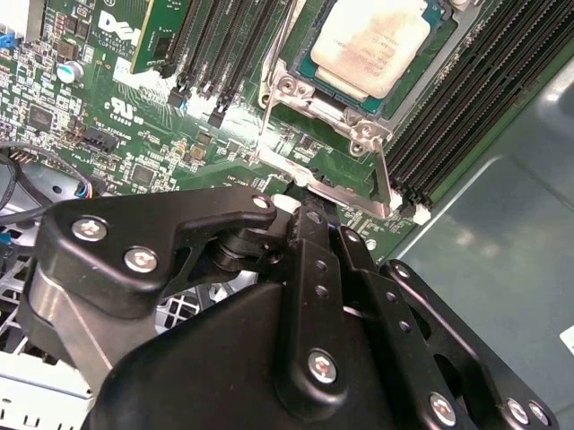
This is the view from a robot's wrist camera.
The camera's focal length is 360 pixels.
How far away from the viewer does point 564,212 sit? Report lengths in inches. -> 6 in.
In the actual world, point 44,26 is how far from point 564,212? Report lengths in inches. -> Roughly 10 in in a straight line.
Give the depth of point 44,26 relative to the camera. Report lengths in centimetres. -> Depth: 16 cm.
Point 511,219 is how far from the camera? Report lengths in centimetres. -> About 17 cm from the camera.
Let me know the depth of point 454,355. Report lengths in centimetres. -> I'd say 10 cm.
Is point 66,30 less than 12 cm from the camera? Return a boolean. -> false
